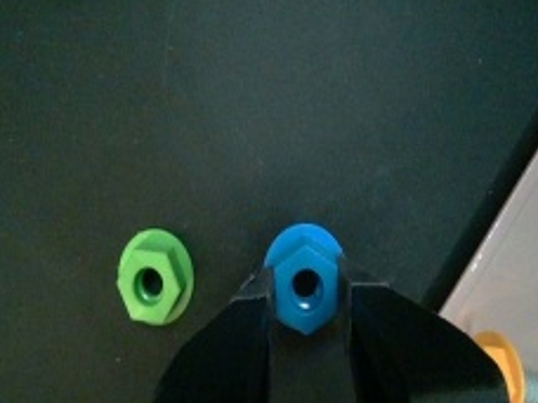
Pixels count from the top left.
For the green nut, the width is 3.1 cm.
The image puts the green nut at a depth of 17.0 cm.
